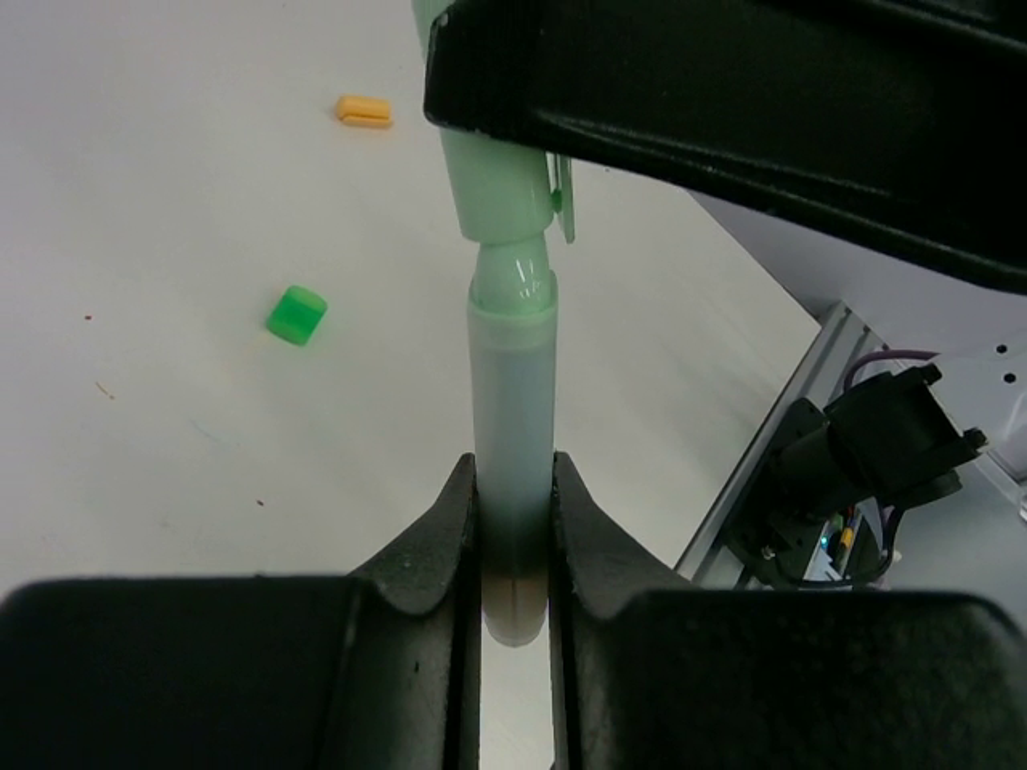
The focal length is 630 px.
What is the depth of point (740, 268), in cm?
66.6
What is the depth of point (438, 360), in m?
0.426
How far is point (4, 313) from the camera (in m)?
0.317
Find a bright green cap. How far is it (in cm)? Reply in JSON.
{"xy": [297, 313], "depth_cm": 38.1}
